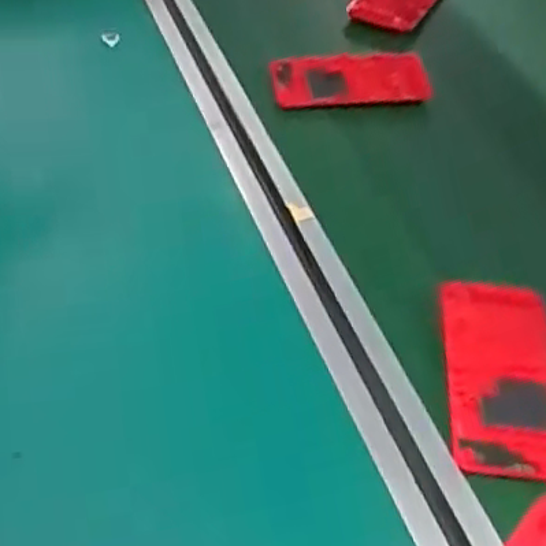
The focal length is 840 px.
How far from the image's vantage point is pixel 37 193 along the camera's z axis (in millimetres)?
738

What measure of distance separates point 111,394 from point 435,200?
37.2 cm

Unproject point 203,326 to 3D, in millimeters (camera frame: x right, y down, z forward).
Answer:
(-67, 51, 806)

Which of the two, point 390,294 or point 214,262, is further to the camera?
point 390,294

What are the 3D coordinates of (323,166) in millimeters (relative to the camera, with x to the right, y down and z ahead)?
(43, -91, 712)

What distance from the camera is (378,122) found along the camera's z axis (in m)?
0.677

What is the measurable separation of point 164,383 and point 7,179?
0.827ft

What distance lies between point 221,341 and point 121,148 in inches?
8.53

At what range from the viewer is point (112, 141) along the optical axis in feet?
2.333

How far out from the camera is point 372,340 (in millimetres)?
578

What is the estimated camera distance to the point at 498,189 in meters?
0.804

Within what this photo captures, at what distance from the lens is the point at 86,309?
0.787 m

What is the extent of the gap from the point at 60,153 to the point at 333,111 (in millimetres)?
240

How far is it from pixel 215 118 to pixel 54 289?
0.839 feet

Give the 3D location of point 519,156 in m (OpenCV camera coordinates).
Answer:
(0.232, -0.109, 0.785)

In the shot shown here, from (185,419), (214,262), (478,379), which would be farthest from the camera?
(185,419)

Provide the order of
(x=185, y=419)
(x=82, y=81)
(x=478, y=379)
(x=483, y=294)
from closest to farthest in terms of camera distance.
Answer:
1. (x=478, y=379)
2. (x=483, y=294)
3. (x=82, y=81)
4. (x=185, y=419)

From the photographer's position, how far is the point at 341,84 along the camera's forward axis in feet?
2.130

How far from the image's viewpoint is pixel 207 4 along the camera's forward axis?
0.886m

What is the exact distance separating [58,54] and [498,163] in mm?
411

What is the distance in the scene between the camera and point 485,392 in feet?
1.474

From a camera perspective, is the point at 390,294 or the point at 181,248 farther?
the point at 390,294

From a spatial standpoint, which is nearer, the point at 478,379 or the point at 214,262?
the point at 478,379
